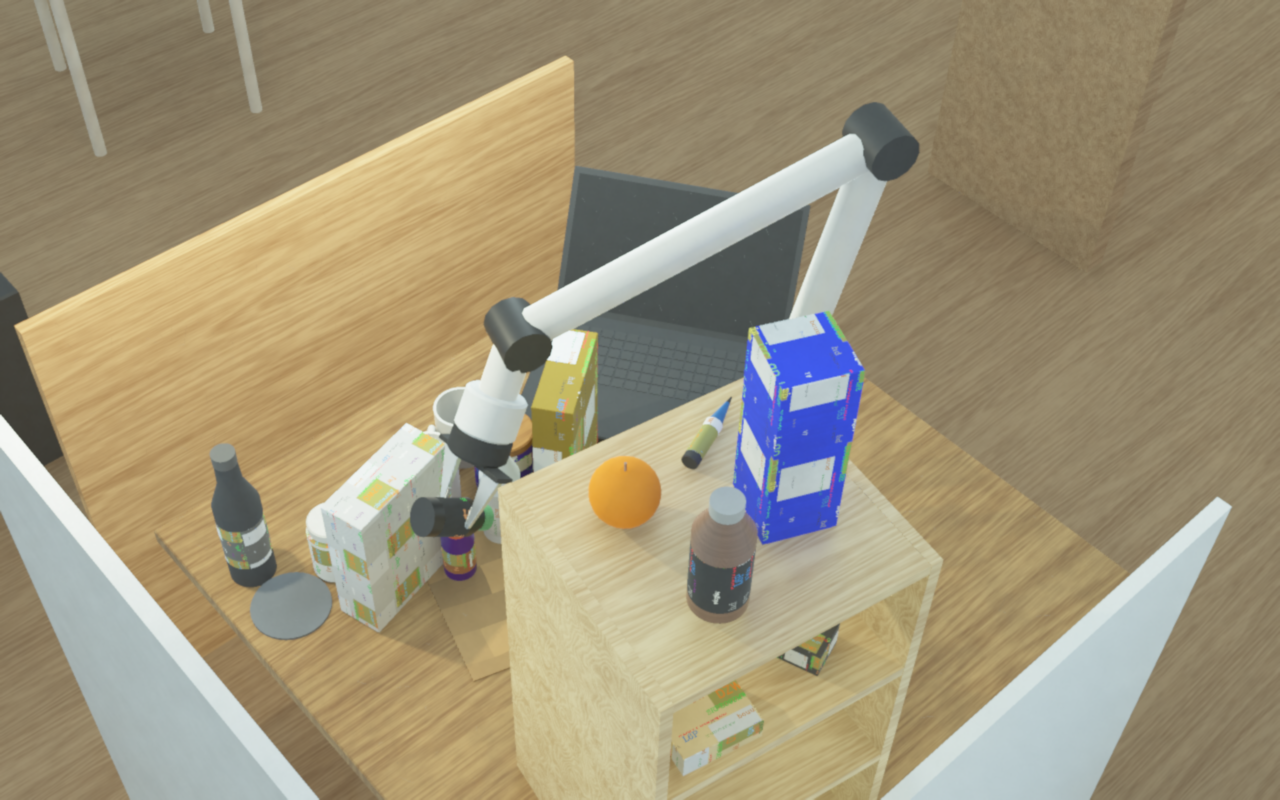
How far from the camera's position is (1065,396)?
10.373 ft

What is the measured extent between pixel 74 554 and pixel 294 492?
0.53 m

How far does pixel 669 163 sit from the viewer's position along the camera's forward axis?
3649mm

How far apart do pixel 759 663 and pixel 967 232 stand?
235.1 centimetres

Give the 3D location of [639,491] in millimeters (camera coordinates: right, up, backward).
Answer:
(0, -82, -1373)

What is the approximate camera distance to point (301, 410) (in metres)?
2.49

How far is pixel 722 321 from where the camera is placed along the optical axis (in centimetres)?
228.9

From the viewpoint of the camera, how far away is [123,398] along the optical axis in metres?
2.21

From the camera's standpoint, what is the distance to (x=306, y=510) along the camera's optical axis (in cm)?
207.2

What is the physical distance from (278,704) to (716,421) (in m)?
1.43

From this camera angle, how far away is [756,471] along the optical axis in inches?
53.93

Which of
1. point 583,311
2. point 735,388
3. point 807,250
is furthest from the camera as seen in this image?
point 807,250

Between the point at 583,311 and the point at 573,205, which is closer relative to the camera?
the point at 583,311

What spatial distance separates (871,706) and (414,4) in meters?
2.94

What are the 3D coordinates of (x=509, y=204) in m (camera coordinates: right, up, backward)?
(-0.217, 0.325, -2.556)

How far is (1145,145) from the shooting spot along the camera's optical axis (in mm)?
3740

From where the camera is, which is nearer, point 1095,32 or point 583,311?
point 583,311
